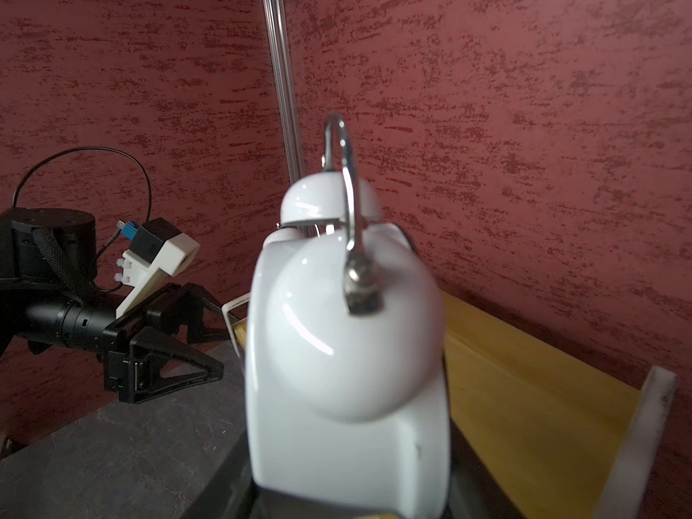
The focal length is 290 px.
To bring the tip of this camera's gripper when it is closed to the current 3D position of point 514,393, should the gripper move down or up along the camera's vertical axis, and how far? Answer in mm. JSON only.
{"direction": "down", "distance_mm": 42}

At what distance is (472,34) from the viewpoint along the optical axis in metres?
0.359

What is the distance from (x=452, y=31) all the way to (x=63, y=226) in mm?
484

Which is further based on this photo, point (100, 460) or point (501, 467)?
point (100, 460)

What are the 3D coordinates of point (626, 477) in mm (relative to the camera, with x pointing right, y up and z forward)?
(138, -100, 142)

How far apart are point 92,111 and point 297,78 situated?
0.403 meters

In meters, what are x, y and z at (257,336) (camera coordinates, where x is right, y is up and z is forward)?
(-0.020, -0.016, 0.065)

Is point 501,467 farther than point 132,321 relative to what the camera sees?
No

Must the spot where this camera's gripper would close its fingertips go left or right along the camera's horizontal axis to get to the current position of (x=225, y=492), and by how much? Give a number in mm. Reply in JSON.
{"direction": "left", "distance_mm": 28}

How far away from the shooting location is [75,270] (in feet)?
0.927

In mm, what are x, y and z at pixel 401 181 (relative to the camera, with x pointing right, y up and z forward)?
(103, 136, 538)

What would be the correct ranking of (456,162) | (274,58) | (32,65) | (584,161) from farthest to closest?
(274,58) → (32,65) → (456,162) → (584,161)

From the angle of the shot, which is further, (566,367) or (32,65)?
(32,65)

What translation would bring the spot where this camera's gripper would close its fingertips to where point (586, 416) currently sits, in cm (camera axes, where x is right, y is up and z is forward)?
(15.8, -4.8, 9.7)

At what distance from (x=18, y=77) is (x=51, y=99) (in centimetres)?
4.1

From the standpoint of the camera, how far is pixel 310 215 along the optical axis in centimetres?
8.5

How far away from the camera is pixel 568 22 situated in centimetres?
28.8

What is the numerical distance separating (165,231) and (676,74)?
1.563 ft

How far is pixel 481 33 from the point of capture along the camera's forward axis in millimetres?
351

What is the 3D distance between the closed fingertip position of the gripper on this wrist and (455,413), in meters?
0.140

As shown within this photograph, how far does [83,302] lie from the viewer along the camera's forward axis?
29.3 cm

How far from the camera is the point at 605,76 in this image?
281 mm

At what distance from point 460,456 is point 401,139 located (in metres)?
0.496

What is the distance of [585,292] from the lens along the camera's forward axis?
36.2 cm

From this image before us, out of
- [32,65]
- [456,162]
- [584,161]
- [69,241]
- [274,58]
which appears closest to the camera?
[69,241]

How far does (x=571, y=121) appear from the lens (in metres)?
0.314

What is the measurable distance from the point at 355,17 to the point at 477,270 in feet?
1.475
